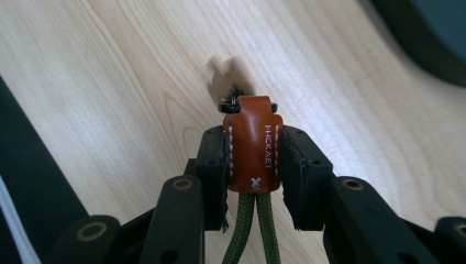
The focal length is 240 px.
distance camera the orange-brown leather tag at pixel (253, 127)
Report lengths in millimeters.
94 millimeters
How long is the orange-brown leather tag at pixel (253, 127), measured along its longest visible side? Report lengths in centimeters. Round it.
4 centimeters
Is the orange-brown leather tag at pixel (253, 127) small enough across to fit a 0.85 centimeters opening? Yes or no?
no
